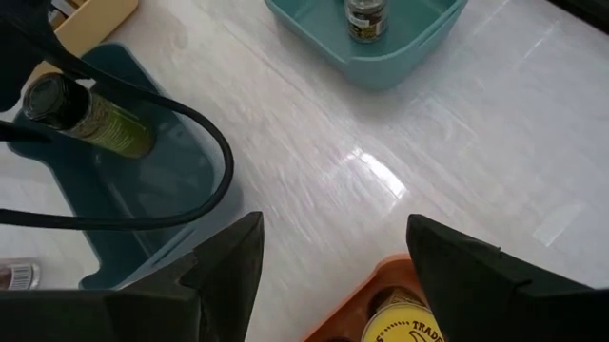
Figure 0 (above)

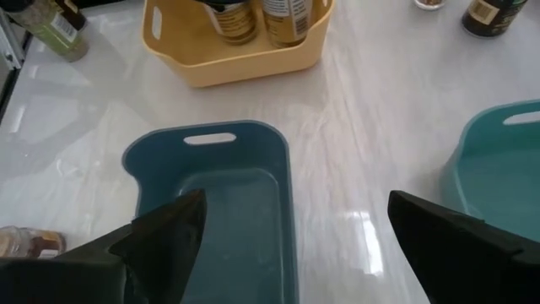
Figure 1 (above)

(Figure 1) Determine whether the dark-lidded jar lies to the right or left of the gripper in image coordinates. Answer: right
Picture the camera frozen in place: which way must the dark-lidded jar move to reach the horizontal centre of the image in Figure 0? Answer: right
